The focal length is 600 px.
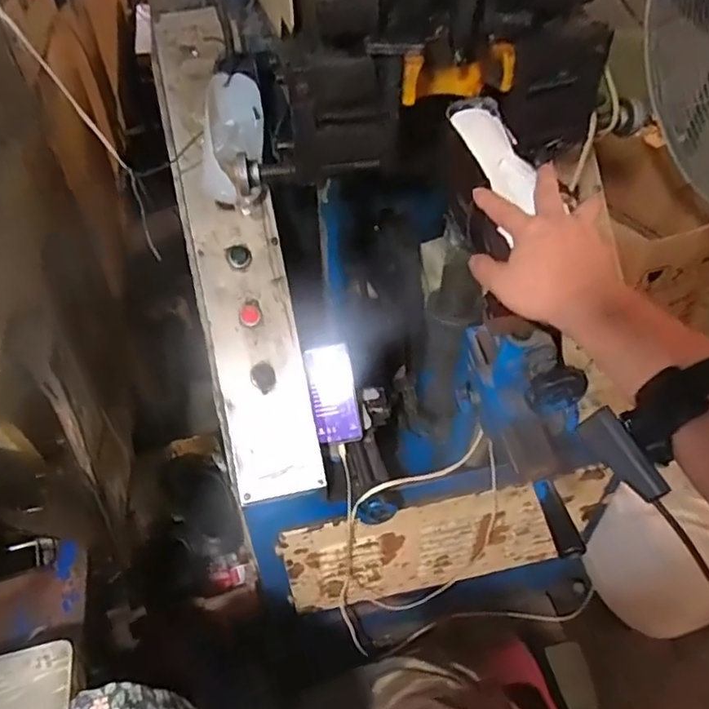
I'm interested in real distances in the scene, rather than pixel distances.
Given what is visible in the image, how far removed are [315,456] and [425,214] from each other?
1.301ft

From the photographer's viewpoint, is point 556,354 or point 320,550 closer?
point 556,354

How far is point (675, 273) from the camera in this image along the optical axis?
4.154ft

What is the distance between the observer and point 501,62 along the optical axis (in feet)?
2.183

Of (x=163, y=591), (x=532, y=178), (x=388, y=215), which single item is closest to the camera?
(x=532, y=178)

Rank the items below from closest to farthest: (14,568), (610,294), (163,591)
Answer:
(610,294) → (14,568) → (163,591)

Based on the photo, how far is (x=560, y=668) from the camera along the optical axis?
1177 millimetres

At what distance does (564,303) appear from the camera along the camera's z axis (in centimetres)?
44.8

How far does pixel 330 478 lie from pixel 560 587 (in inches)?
30.59

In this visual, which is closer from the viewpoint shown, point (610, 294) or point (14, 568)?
point (610, 294)

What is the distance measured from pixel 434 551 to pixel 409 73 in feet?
2.446

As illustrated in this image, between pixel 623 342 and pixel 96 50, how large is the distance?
1.695m

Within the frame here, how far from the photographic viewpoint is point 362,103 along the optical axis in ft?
2.240

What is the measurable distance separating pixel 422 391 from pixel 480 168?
424 mm

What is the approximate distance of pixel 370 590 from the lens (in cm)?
109.0

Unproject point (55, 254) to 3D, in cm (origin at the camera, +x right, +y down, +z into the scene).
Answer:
(-37.6, -12.4, 74.9)

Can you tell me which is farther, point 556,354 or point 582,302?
point 556,354

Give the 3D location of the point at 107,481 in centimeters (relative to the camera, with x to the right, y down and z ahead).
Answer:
(-33.1, 17.1, 78.0)

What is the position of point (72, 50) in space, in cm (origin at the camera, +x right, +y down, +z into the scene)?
(-55.2, -59.0, 119.5)

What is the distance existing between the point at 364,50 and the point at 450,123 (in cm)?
13.8

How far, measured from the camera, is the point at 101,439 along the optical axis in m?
0.777

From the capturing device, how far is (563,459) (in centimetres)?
60.0

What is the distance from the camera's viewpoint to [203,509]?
1226 mm
